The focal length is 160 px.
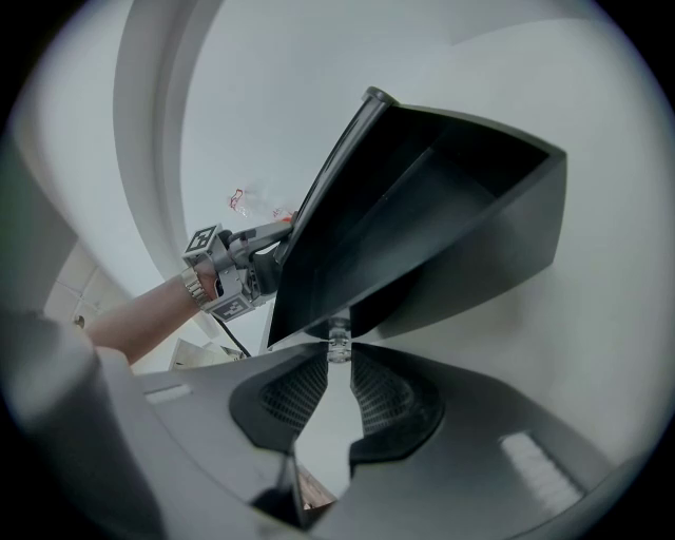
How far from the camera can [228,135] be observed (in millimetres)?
324

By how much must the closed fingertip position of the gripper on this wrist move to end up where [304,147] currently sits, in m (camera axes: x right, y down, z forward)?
(-0.091, -0.386, 0.269)

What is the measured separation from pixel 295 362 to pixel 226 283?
7.13 inches

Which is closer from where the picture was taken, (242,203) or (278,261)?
(278,261)

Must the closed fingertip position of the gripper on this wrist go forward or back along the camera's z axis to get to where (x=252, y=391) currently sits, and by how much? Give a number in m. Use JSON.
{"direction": "back", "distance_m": 0.059}

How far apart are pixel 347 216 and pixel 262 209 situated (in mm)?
471

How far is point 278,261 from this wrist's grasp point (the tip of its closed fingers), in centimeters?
16.6

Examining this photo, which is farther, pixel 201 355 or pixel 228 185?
pixel 201 355

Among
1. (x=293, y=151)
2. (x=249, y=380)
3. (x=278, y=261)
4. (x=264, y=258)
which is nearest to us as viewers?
(x=249, y=380)

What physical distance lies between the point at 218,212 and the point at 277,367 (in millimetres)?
699

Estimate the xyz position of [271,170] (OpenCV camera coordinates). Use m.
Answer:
(-0.209, -0.298, 0.423)

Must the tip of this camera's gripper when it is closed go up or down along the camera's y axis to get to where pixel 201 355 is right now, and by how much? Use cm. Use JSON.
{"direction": "down", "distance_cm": 206.8}

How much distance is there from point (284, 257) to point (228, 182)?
45.8cm

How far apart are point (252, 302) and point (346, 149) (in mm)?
248

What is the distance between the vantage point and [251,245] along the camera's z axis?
0.749 ft

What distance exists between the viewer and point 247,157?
15.17 inches

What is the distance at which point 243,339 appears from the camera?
1.63 meters

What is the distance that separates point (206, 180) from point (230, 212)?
150 mm

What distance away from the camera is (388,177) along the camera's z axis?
138 mm

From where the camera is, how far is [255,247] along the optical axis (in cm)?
23.5

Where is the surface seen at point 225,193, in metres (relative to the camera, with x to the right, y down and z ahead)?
(-0.411, -0.265, 0.470)

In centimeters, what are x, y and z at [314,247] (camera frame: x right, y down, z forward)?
(-3.3, -2.7, 20.9)

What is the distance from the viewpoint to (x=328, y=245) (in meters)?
0.21

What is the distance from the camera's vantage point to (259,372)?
0.06 m

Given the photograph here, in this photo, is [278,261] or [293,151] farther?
[293,151]

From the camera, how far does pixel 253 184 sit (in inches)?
17.86

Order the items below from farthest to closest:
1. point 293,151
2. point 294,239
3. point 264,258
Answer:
point 293,151
point 264,258
point 294,239
